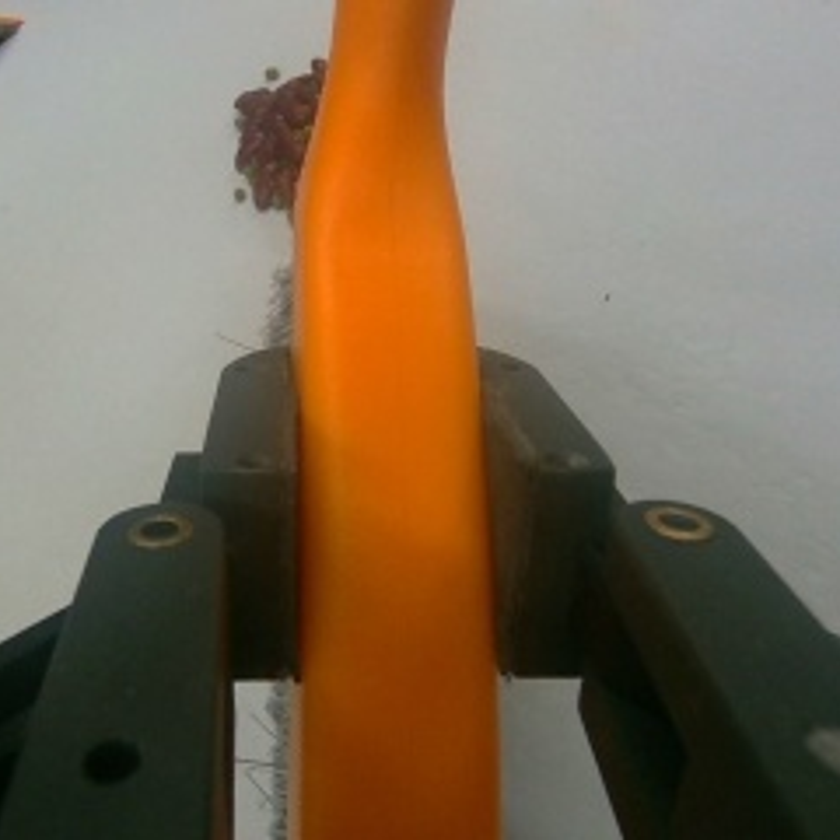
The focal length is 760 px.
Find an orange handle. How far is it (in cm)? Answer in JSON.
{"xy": [397, 691], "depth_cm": 8.0}
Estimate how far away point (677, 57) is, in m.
0.235
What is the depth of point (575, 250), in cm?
21.0
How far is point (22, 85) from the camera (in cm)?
36.4
